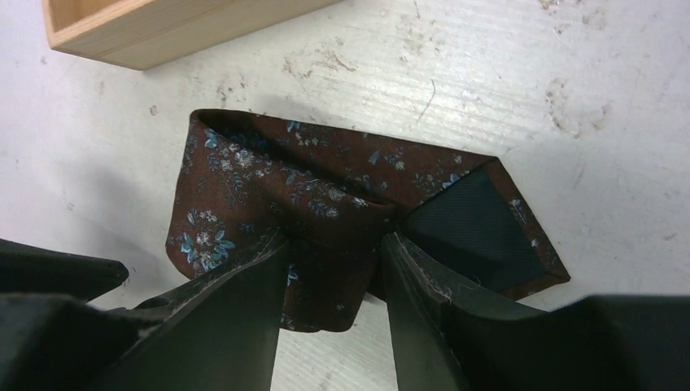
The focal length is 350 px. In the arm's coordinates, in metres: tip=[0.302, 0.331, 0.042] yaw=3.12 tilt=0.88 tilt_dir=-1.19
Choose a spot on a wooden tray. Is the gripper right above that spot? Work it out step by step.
Wooden tray: at (135, 34)
Where the gripper would land: (335, 238)
Gap right in the image ~ -0.112 m
Gap up in the image ~ 0.099 m
Image right, in the arm's axes = (cos(yaw), sin(yaw)) = (cos(3.12), sin(3.12)) = (-1.000, 0.022)
Image up, in the arm's axes = (-sin(yaw), cos(yaw)) = (-0.022, -1.000)
Move = gap right * image right + gap up * image up = -0.112 * (-1.000, 0.022) + 0.099 * (-0.022, -1.000) = (0.110, -0.101) m
New position = tip + move = (0.302, 0.331) + (0.110, -0.101) = (0.412, 0.230) m
Distance to move = sqrt(0.110**2 + (-0.101)**2) = 0.149 m
Lined up (within 0.02 m)? 0.149 >= 0.02, so no
